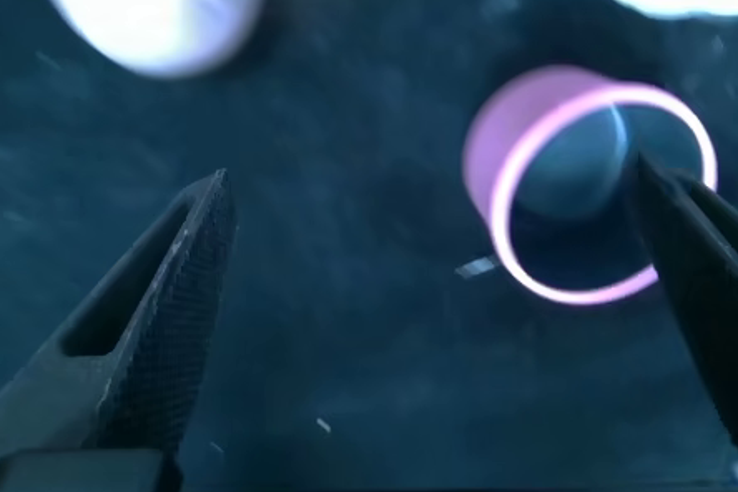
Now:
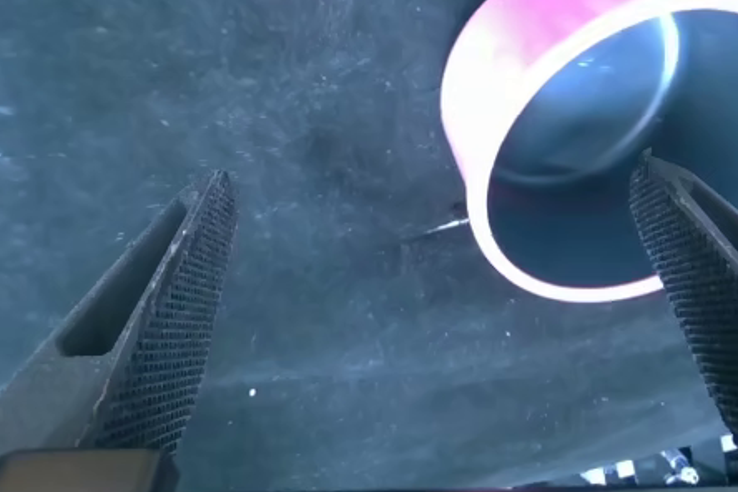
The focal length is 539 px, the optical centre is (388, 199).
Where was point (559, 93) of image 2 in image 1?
[550, 163]
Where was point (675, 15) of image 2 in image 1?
[617, 108]
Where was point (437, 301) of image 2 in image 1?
[471, 334]
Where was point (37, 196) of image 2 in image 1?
hidden
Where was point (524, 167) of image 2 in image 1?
[528, 220]
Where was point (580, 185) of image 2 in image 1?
[571, 231]
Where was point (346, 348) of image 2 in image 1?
[400, 379]
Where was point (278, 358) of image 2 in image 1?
[346, 391]
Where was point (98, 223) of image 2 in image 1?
hidden
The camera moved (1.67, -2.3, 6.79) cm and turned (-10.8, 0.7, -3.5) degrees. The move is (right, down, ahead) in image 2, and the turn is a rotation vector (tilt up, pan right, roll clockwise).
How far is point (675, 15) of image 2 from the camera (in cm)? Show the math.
In image 1: (617, 108)
Lens distortion: small
Corrected for the turn = (617, 108) rotated by (10.8, -0.7, 3.5) degrees = (629, 15)
Parallax in x = 629 - 675 = -46 px
Pixels from centre = 629 - 388 = 241 px
Depth = (focal length * move right - pixels from centre * move ahead) / parallax = (539 * 1.67 - 241 * 6.79) / (-46) = (900.13 - 1636.39) / (-46) = -736.26 / (-46) = 16.0 cm
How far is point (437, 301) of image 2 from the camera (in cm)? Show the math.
In image 1: (471, 334)
Lens distortion: small
Corrected for the turn = (471, 334) rotated by (10.8, -0.7, 3.5) degrees = (457, 234)
Parallax in y = 234 - 301 = -67 px
Pixels from centre = 234 - 199 = 35 px
Depth = (focal length * move down - pixels from centre * move ahead) / parallax = (539 * (-2.3) - 35 * 6.79) / (-67) = (-1239.7 - 237.65) / (-67) = -1477.35 / (-67) = 22.0 cm
